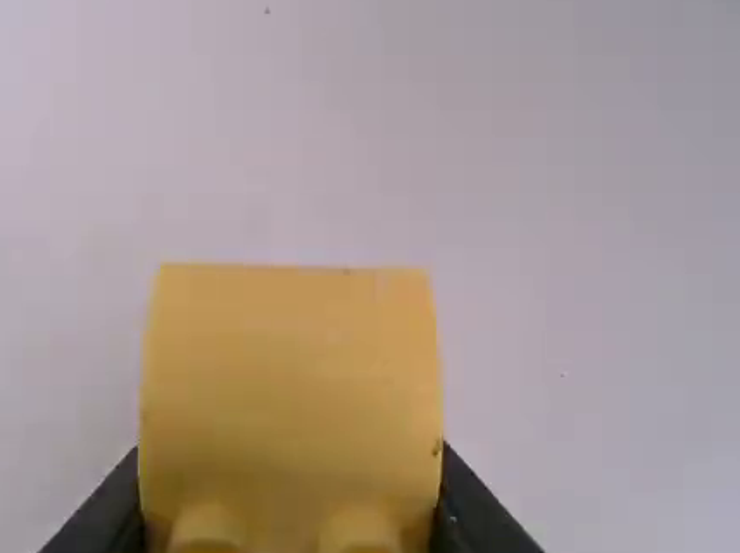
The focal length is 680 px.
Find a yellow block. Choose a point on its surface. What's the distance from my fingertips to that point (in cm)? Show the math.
Where the fingertips would meet: pixel (289, 471), depth ≈ 9.5 cm
Yellow block: pixel (292, 409), depth ≈ 6.7 cm
Ahead = object depth - fingertip depth = 6.7 - 9.5 = -2.8 cm
Right of the fingertips ≈ 0.0 cm
Down from the fingertips ≈ -1.6 cm
Straight-line distance = sqrt(ahead^2 + right^2 + down^2) = sqrt((-2.8)^2 + 0.0^2 + (-1.6)^2) = 3.2 cm
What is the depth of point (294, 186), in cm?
22.1
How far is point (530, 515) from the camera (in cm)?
20.6
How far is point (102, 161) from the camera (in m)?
0.22
